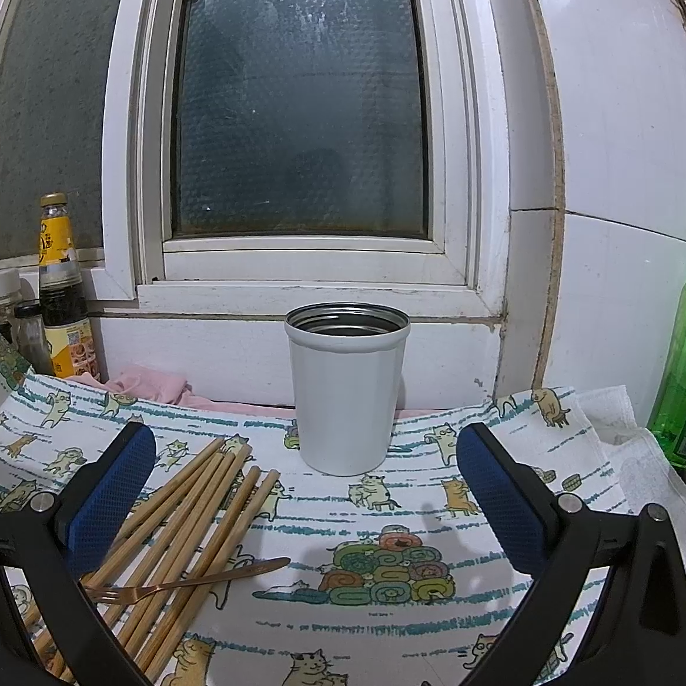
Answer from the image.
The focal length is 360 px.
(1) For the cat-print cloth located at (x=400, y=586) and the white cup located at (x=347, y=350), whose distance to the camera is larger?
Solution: The white cup is farther.
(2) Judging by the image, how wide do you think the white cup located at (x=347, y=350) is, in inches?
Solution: Close to 2.9 in.
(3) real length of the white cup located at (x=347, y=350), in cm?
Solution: I make the white cup located at (x=347, y=350) about 14.0 cm.
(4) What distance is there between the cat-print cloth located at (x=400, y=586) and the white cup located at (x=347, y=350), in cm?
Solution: About 14.8 cm.
